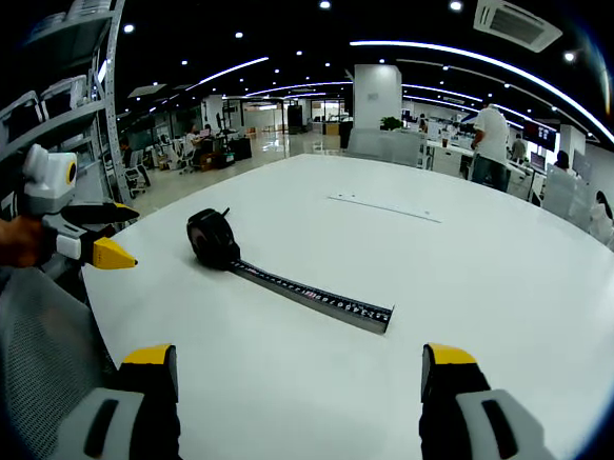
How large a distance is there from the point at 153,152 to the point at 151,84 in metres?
1.955

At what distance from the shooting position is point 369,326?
0.223 m

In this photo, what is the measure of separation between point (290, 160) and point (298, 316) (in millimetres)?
926

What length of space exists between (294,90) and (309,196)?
6.263 metres

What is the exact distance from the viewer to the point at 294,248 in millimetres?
373

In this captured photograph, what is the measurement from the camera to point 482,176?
213.9cm

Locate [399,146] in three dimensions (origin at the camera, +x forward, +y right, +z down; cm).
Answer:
(111.9, 52.1, -47.4)

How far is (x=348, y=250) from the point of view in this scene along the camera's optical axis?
1.203 ft

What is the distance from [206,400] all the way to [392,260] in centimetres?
31.9

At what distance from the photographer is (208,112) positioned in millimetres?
5249

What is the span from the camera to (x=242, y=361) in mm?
191

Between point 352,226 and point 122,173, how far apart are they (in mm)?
1031

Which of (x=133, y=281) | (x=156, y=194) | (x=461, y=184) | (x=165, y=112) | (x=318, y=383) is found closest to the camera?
(x=318, y=383)

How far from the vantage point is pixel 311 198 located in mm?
579

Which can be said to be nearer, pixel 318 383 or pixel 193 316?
pixel 318 383

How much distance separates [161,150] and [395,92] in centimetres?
613.2

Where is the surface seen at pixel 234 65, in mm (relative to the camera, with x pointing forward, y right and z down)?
(4106, -1716, -4020)

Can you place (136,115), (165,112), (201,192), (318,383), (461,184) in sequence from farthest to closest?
1. (165,112)
2. (136,115)
3. (461,184)
4. (201,192)
5. (318,383)

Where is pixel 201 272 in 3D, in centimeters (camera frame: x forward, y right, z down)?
(32.0, -16.7, 6.5)

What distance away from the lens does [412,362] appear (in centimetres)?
18.0

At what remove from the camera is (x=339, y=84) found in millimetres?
5321

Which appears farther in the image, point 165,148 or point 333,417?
point 165,148

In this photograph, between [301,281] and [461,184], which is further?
[461,184]
